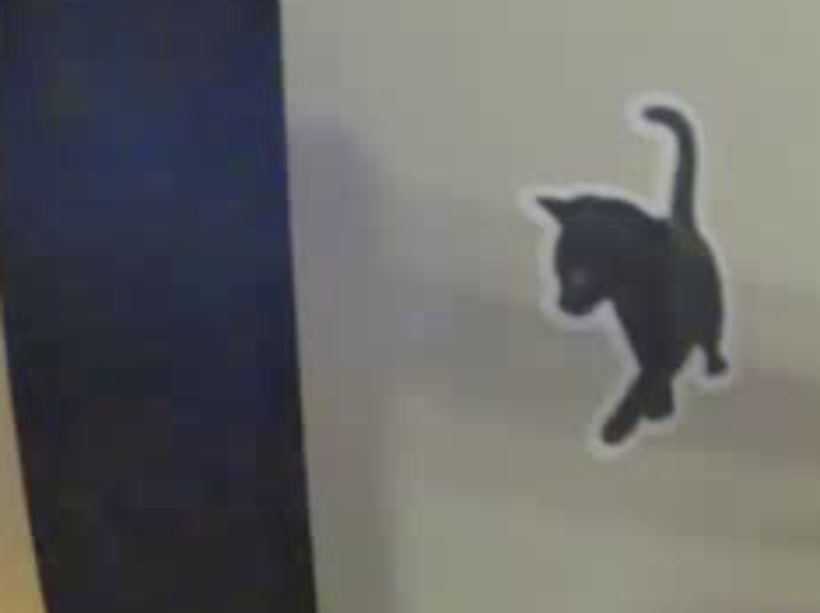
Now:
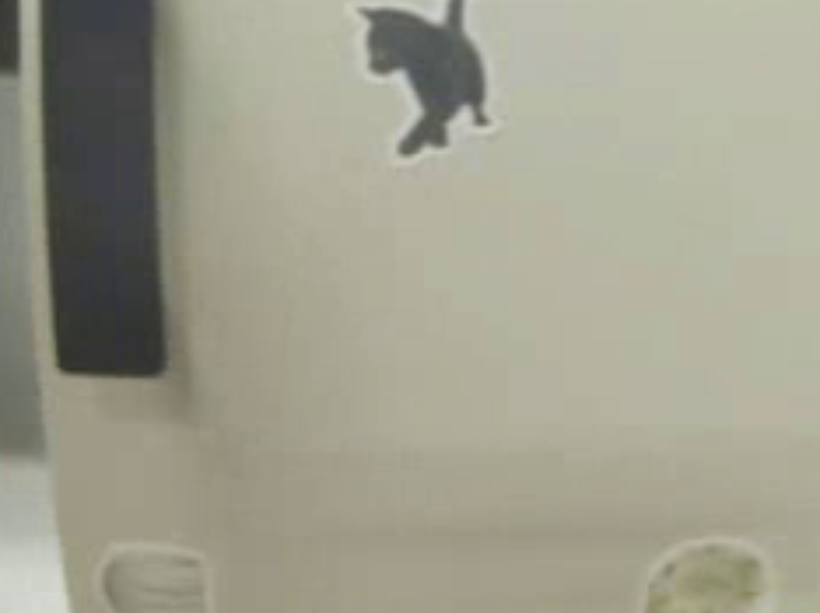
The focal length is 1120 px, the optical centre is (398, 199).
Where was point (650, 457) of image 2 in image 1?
out of view
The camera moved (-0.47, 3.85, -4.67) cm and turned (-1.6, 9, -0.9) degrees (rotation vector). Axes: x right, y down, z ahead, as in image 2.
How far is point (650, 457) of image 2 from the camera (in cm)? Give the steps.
In image 1: out of view, so can't triangulate
Depth by eye ≈ 29.0 cm
